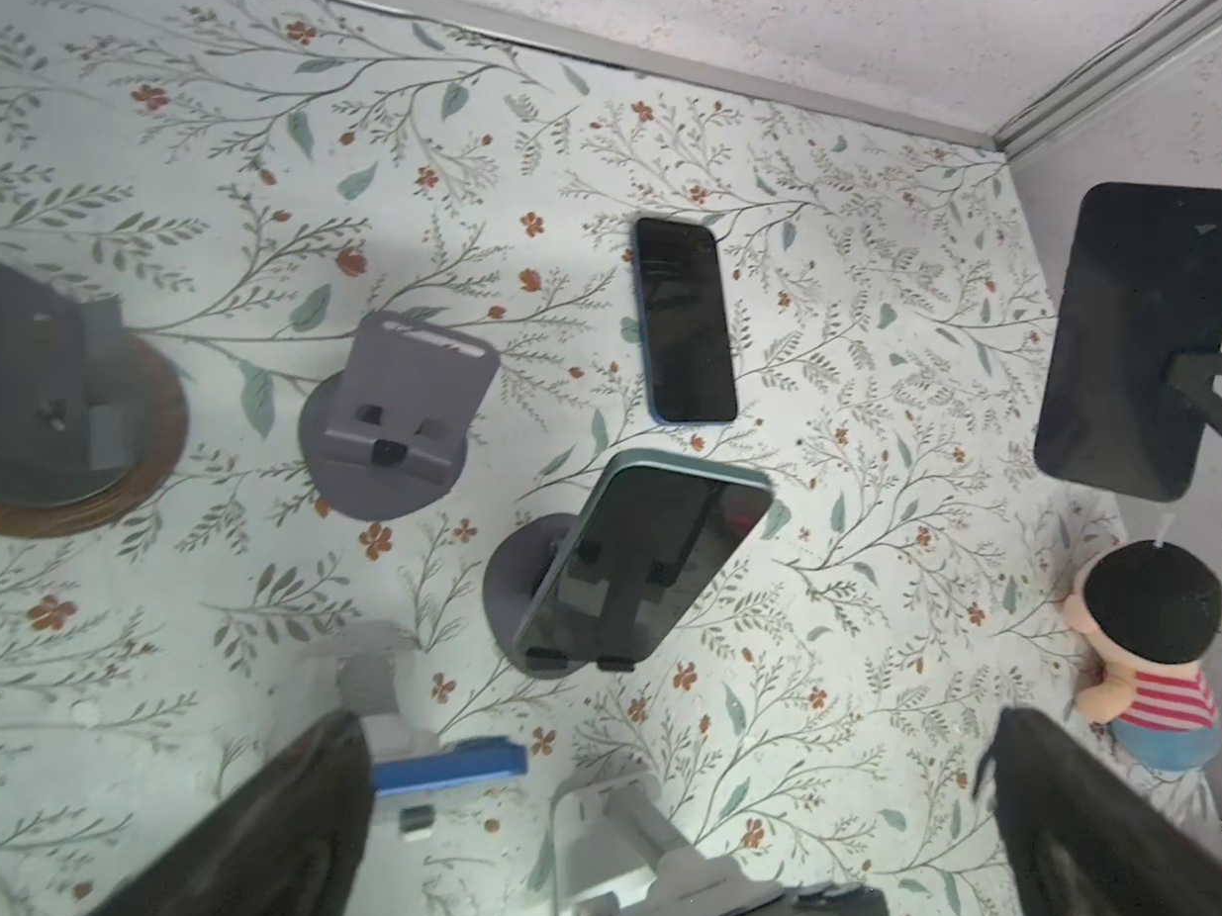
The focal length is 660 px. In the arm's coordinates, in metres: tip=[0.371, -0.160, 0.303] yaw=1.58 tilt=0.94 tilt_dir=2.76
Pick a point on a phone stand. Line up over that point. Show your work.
Phone stand: pixel (386, 417)
Going straight down, the gripper lands at: (406, 682)
Offset right in the image ~ -0.032 m
Offset up in the image ~ 0.108 m
Image right, in the arm's axes = (cos(yaw), sin(yaw)) = (cos(1.58), sin(1.58)) = (-0.009, 1.000)
Image up, in the arm's axes = (-sin(yaw), cos(yaw)) = (-1.000, -0.009)
Move = offset right * image right + offset up * image up = -0.032 * (-0.009, 1.000) + 0.108 * (-1.000, -0.009) = (-0.108, -0.033) m
Goal = tip + move = (0.371, -0.160) + (-0.108, -0.033) = (0.263, -0.193) m
Length of the move = sqrt((-0.108)**2 + (-0.033)**2) = 0.113 m
Already lined up (within 0.02 m)? 0.113 >= 0.02, so no
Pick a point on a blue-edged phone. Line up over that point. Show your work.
Blue-edged phone: pixel (670, 512)
Going straight down, the gripper lands at: (406, 682)
Offset right in the image ~ 0.072 m
Offset up in the image ~ 0.061 m
Image right, in the arm's axes = (cos(yaw), sin(yaw)) = (cos(1.58), sin(1.58)) = (-0.009, 1.000)
Image up, in the arm's axes = (-sin(yaw), cos(yaw)) = (-1.000, -0.009)
Move = offset right * image right + offset up * image up = 0.072 * (-0.009, 1.000) + 0.061 * (-1.000, -0.009) = (-0.062, 0.071) m
Goal = tip + move = (0.371, -0.160) + (-0.062, 0.071) = (0.309, -0.089) m
Length of the move = sqrt((-0.062)**2 + 0.071**2) = 0.094 m
Already lined up (within 0.02 m)? 0.094 >= 0.02, so no
